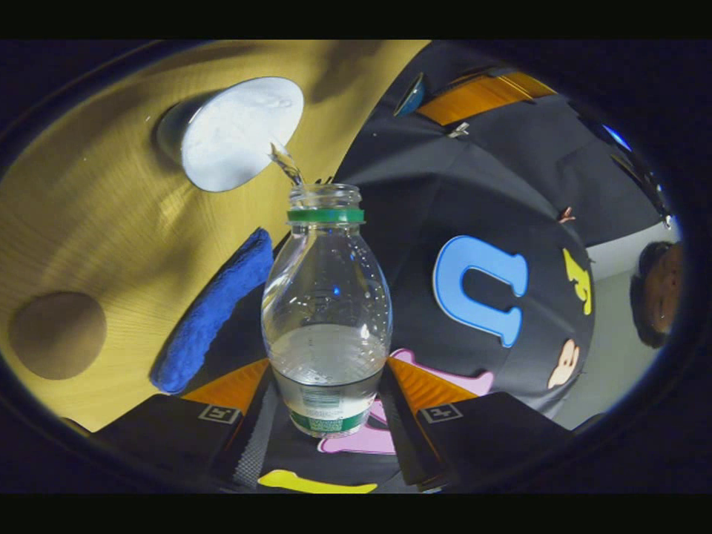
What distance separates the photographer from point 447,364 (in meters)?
0.44

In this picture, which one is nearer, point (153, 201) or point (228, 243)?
point (153, 201)

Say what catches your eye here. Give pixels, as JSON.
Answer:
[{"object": "clear plastic water bottle", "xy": [327, 311]}]

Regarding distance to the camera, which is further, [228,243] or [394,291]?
[394,291]

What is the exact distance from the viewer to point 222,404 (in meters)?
0.07

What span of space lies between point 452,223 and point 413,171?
0.22m

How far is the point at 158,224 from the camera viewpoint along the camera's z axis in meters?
0.11

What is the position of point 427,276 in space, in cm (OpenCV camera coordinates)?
(18.1, 2.3, 54.6)

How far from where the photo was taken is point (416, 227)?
24.10 inches

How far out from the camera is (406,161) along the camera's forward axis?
627 mm

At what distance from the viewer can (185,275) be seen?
180mm

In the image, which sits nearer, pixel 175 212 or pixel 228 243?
pixel 175 212

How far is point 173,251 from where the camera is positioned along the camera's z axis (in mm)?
142

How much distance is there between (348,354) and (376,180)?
66.4cm

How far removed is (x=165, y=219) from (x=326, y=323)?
143mm

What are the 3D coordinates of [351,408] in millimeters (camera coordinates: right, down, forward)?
(1, 92, 105)

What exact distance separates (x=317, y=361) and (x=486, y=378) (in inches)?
22.27

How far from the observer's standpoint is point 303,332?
9.4 cm
